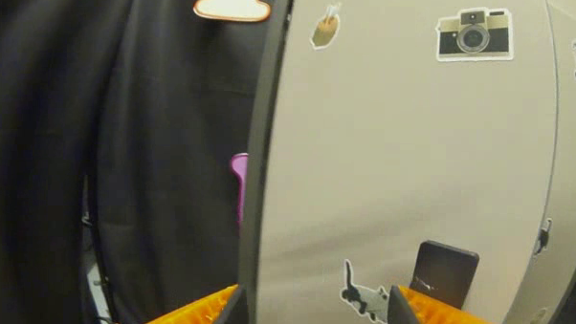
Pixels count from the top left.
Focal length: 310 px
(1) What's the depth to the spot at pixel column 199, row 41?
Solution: It's about 63.3 centimetres away.
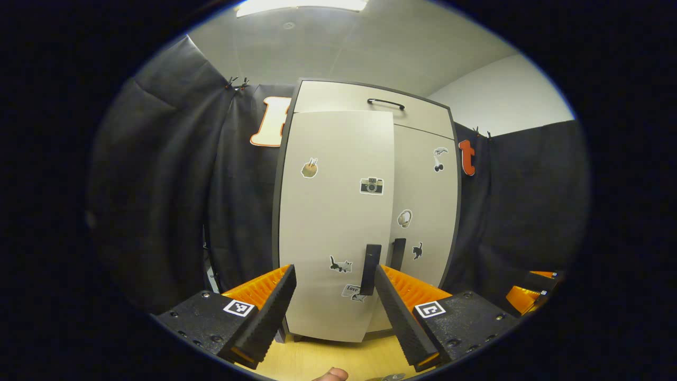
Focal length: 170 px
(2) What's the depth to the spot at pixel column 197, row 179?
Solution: It's about 50.6 centimetres away.
